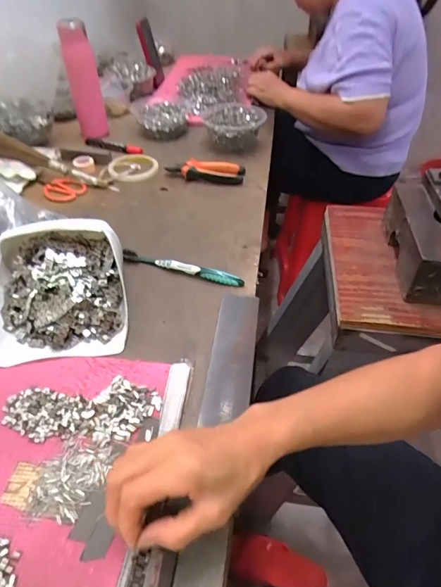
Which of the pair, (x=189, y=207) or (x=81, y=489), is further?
(x=189, y=207)

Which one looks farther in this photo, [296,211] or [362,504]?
[296,211]

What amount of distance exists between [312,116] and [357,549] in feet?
2.99

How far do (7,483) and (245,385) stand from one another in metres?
0.24

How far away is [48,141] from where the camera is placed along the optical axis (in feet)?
2.83

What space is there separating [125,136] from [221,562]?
88.4cm

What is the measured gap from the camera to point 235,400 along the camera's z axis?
0.41 metres

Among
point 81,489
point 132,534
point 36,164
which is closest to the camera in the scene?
point 132,534

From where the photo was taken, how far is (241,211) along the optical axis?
67.2 centimetres

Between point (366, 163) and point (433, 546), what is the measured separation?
92.1cm

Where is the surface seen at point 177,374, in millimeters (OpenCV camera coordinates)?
(-47, 87, 425)

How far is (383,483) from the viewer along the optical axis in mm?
517

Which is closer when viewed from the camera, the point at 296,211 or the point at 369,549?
the point at 369,549

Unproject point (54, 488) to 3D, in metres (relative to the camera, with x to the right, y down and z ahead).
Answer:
(-0.144, 0.169, 0.342)

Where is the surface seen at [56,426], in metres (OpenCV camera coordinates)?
(-0.159, 0.129, 0.381)

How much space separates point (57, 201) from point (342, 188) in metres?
0.84

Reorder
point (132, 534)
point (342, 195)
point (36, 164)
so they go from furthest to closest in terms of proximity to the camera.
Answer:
point (342, 195) > point (36, 164) > point (132, 534)

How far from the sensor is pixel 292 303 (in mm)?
870

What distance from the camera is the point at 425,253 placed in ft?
1.70

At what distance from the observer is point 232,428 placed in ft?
1.06

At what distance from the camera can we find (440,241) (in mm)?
534

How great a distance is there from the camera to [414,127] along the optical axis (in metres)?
1.02

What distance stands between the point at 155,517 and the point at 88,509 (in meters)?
0.07
